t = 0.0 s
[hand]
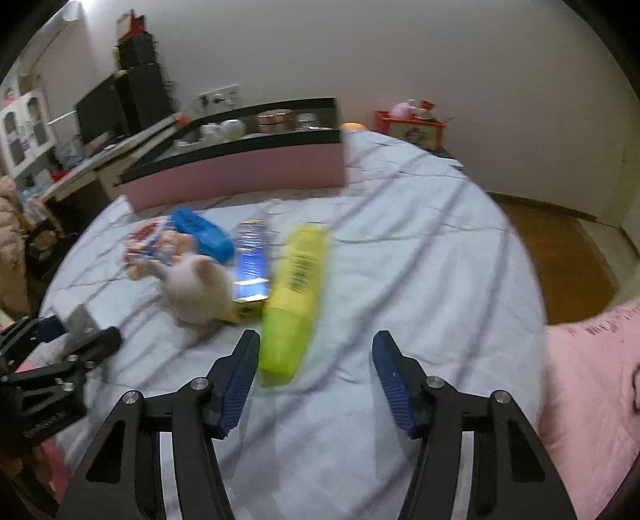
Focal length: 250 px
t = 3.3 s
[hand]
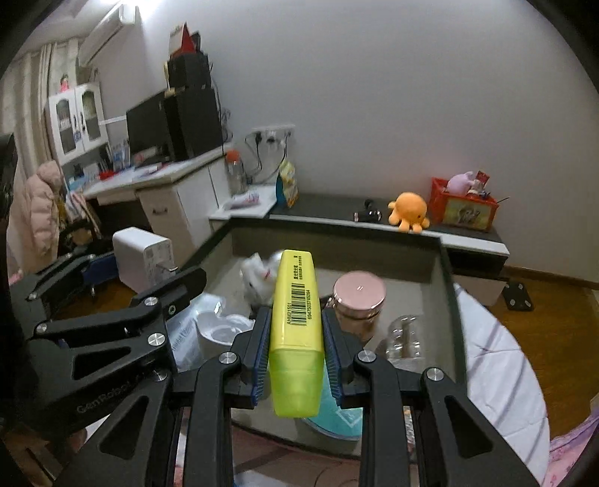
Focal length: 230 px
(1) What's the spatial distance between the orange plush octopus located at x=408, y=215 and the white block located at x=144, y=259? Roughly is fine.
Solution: 37 inches
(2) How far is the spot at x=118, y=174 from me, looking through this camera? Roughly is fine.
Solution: 52 inches
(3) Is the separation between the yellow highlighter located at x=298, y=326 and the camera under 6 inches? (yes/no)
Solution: Yes
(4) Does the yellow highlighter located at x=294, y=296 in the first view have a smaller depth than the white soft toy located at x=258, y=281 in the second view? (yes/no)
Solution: Yes
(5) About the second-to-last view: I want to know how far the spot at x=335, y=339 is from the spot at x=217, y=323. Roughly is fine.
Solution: 3 inches
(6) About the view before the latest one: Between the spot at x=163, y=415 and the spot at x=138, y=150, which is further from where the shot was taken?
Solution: The spot at x=138, y=150
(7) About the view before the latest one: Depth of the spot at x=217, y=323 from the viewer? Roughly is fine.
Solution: 5 inches
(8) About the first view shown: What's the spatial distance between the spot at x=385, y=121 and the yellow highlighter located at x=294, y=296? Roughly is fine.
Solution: 46 inches
